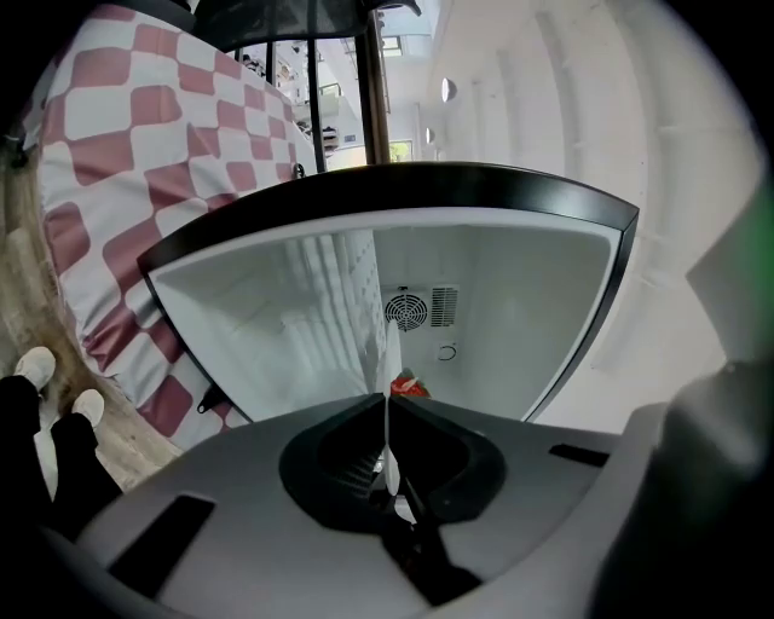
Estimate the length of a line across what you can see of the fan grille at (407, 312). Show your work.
True size ≈ 7.7 cm
Endpoints: (393, 298), (420, 325)
Size in the image = √((420 − 393)² + (325 − 298)²) = 38 px
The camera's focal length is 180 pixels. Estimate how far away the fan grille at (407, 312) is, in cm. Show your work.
Depth = focal length × true size ÷ size in the image = 180 × 7.7 ÷ 38 = 36.5 cm
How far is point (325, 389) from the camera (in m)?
0.430
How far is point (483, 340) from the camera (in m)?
0.306
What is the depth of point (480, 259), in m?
0.286
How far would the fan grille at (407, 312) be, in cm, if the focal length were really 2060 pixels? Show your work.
Depth = focal length × true size ÷ size in the image = 2060 × 7.7 ÷ 38 = 417.4 cm
